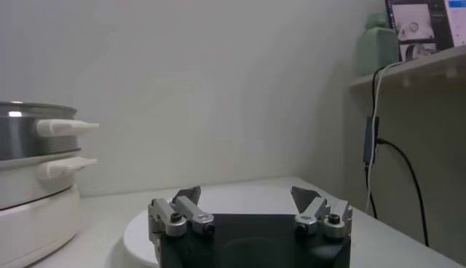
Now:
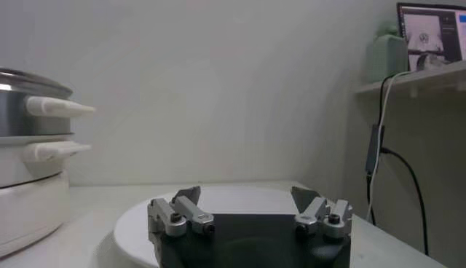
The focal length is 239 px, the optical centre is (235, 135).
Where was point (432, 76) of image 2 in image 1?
[419, 67]
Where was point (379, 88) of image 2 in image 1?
[371, 80]
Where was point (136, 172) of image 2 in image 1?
[142, 179]
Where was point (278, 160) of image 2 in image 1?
[278, 158]
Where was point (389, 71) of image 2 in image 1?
[380, 62]
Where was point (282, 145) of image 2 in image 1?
[281, 143]
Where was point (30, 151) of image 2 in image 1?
[43, 169]
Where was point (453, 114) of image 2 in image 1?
[448, 100]
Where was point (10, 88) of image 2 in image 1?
[21, 114]
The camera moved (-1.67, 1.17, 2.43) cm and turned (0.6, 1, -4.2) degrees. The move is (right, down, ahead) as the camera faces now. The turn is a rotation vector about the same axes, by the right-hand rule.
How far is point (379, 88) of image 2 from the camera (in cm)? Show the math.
Match in image 1: (371, 80)
Lens distortion: small
Corrected for the turn = (371, 80) rotated by (-0.6, -1, 4.2) degrees = (369, 93)
Parallax in x = 369 - 379 = -10 px
Pixels from centre = 369 - 235 = 134 px
Depth = (focal length × move right - pixels from centre × move ahead) / parallax = (239 × (-1.67) - 134 × 2.43) / (-10) = (-399.13 - 325.62) / (-10) = -724.75 / (-10) = 72.5 cm
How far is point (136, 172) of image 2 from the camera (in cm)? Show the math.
Match in image 1: (142, 179)
Lens distortion: small
Corrected for the turn = (142, 179) rotated by (-0.6, -1, 4.2) degrees = (134, 175)
Parallax in y = 175 - 172 = 3 px, too small to triangulate
Depth by eye ≈ 66.9 cm
